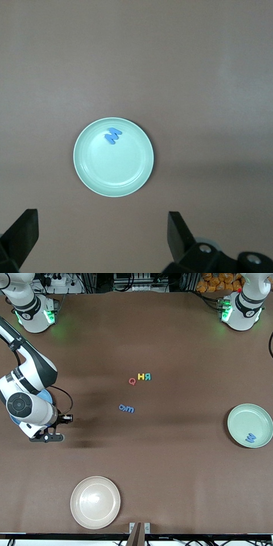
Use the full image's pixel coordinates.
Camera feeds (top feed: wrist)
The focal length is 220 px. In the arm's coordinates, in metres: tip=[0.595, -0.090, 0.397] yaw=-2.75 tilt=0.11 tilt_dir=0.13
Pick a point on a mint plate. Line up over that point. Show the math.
Mint plate: at (114, 157)
Going straight down, the gripper lands at: (129, 154)
Gap right in the image ≈ -0.040 m
Gap up in the image ≈ -0.008 m
Image right, in the arm's axes = (cos(yaw), sin(yaw)) = (cos(-2.75), sin(-2.75)) = (-0.924, -0.382)
Image up, in the arm's axes = (-sin(yaw), cos(yaw)) = (0.382, -0.924)
Move = gap right · image right + gap up · image up = -0.040 · (-0.924, -0.382) + (-0.008) · (0.382, -0.924) = (0.034, 0.023) m
New position = tip + move = (0.595, -0.090) + (0.034, 0.023) = (0.629, -0.067) m
Length of the move = √(0.034² + 0.023²) = 0.041 m
Already lined up (within 0.02 m)? 0.041 ≥ 0.02, so no
